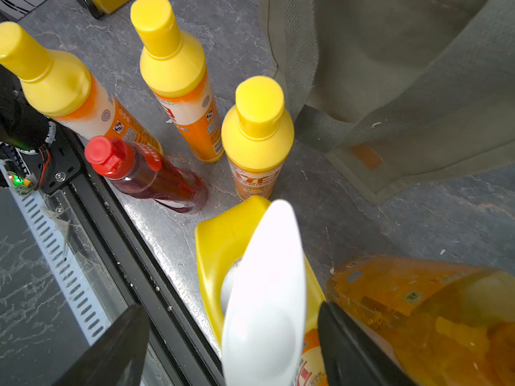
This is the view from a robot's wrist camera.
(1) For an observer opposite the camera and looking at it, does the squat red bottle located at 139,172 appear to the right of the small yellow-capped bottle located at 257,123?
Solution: yes
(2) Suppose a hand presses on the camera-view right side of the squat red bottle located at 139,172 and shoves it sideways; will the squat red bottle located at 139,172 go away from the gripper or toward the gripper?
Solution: away from the gripper
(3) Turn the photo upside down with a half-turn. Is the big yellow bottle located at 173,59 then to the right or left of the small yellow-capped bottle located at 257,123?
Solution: right
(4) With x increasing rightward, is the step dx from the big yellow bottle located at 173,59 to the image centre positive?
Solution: yes
